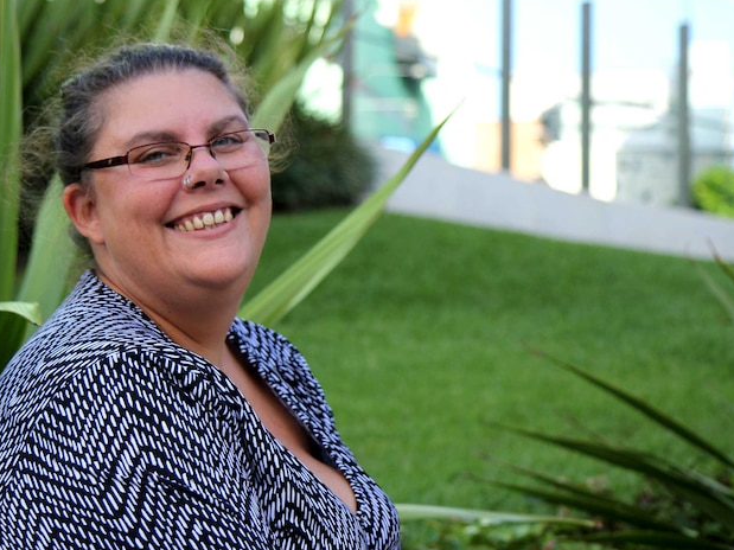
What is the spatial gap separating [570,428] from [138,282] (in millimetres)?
3888

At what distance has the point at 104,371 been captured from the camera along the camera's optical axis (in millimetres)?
1465

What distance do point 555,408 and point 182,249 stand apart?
168 inches

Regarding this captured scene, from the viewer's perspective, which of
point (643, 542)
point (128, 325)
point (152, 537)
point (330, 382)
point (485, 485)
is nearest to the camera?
point (152, 537)

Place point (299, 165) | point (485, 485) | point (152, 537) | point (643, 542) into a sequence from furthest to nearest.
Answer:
point (299, 165) > point (485, 485) > point (643, 542) > point (152, 537)

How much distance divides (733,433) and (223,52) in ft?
12.5

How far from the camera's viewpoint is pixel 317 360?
21.9 ft

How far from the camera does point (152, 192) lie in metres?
1.73

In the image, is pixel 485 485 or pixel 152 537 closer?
pixel 152 537

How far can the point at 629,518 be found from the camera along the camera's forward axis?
2.79 metres

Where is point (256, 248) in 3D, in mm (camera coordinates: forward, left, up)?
(1863, 172, 42)

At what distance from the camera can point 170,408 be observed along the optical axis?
1.47 meters

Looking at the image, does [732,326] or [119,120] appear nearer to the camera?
[119,120]

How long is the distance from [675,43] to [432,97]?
9.17 feet

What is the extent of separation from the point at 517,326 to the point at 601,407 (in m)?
1.90

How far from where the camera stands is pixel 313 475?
1.73m

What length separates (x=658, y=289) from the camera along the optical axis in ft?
29.4

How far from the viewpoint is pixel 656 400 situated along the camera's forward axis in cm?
594

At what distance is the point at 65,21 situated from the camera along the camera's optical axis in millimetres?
5047

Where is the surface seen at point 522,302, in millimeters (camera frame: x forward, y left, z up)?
(8443, -1083, -195)

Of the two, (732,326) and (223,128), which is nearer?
(223,128)

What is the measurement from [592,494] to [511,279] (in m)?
6.30

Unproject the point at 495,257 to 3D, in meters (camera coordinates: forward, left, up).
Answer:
(9.79, -1.04, 0.14)
